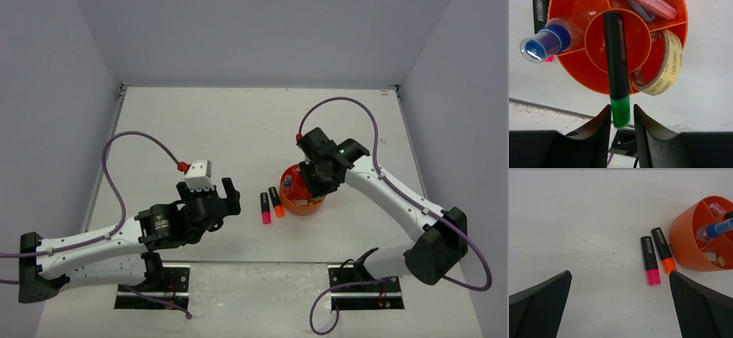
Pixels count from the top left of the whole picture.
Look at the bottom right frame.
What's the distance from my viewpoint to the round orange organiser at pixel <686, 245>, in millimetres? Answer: 306 millimetres
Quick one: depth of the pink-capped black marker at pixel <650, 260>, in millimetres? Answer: 342 millimetres
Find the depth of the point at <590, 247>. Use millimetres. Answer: 326 millimetres
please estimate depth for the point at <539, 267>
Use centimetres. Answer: 29.5 centimetres
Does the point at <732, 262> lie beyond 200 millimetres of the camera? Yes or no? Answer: yes
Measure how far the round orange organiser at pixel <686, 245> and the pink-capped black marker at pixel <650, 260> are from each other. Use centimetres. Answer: 7.8 centimetres
